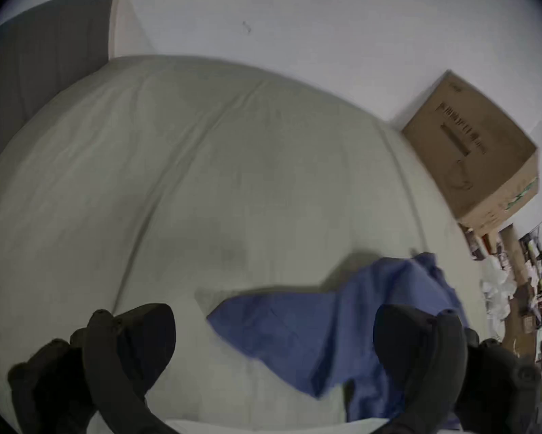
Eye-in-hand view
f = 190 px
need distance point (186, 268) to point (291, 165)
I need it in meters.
0.231

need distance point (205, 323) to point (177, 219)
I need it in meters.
0.118

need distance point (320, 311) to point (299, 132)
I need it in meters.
0.357

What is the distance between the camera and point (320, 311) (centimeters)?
18.2

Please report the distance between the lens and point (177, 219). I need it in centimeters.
20.5

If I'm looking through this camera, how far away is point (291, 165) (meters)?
0.319

